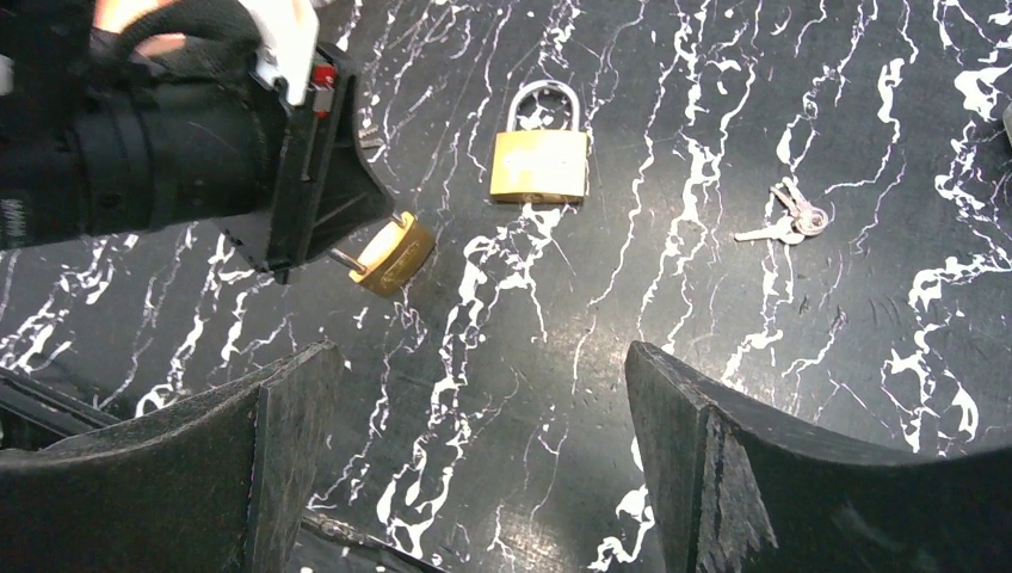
1. Suppose the brass padlock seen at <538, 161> stays put and the key seen at <782, 232> is blown away from it. Would the key seen at <782, 232> drift to the right in the photo?
yes
2. To put the key seen at <782, 232> on the opposite side of the brass padlock in the camera's view, should it be moved left or right?
left
